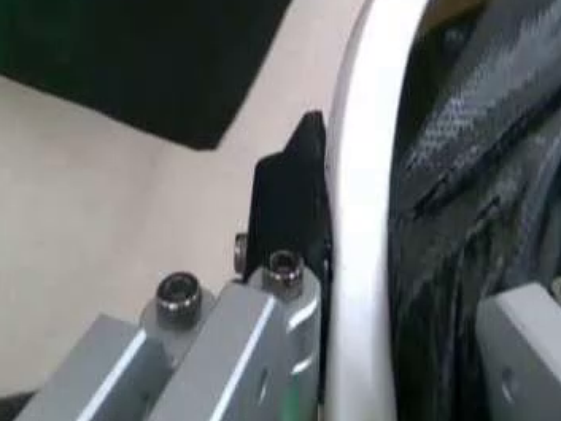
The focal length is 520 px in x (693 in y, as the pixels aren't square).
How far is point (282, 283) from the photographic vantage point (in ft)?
0.292

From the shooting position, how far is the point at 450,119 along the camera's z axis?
0.368ft

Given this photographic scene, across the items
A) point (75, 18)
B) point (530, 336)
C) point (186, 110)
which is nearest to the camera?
point (530, 336)

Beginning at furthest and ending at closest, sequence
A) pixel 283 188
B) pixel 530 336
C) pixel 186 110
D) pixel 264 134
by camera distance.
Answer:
pixel 264 134
pixel 186 110
pixel 283 188
pixel 530 336

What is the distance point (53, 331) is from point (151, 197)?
0.138 metres

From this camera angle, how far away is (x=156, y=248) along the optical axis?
520 millimetres

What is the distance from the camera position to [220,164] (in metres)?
0.504

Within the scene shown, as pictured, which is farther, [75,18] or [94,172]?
[94,172]

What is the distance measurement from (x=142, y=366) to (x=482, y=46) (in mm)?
91

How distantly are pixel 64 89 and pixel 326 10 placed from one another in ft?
0.800

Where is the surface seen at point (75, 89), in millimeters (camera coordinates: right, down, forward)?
(-130, -58, 326)

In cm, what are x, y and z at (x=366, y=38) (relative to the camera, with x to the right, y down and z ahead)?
(2.0, -3.0, 11.7)

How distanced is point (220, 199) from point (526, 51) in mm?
434

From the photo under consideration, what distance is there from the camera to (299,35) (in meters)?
0.467

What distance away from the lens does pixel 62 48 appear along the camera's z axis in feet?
1.008

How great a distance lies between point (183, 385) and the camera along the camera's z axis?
0.070 meters

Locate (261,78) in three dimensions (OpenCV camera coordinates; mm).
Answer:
(-17, -92, 471)

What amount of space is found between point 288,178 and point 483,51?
52 millimetres

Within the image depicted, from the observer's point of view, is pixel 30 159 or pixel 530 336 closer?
pixel 530 336

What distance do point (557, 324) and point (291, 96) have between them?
44.5cm

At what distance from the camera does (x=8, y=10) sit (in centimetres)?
28.3

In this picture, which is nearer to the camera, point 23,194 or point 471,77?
point 471,77

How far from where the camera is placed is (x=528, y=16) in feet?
0.396
